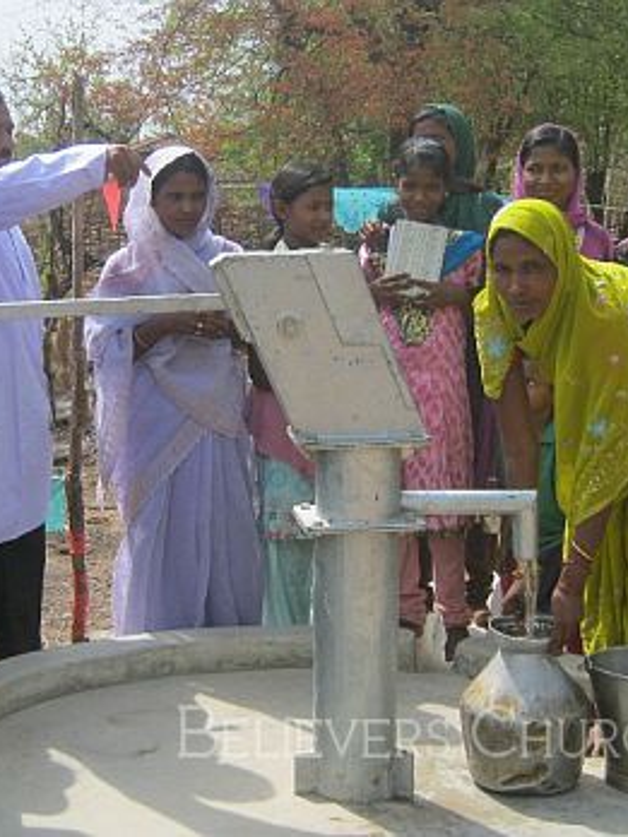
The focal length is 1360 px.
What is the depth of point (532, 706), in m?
2.230
